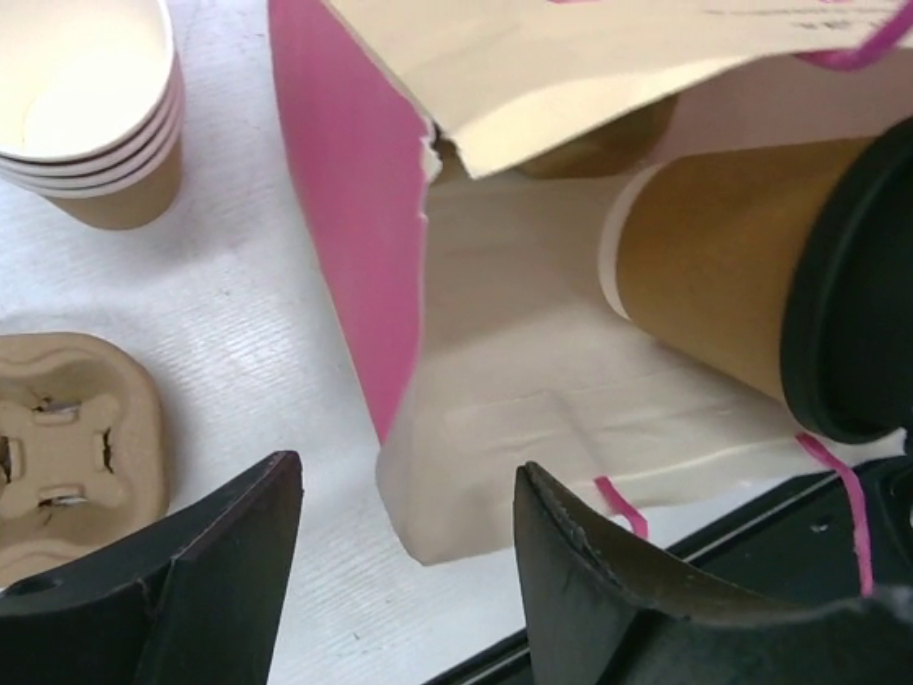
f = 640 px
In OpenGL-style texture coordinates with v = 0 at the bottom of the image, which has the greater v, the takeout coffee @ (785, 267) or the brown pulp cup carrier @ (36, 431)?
the takeout coffee
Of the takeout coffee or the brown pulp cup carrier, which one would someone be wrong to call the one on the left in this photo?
the takeout coffee
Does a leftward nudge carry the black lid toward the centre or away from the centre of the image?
toward the centre
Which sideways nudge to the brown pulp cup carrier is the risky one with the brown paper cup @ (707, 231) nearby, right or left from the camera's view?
right
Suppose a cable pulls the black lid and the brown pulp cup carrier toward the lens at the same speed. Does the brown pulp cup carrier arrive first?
no
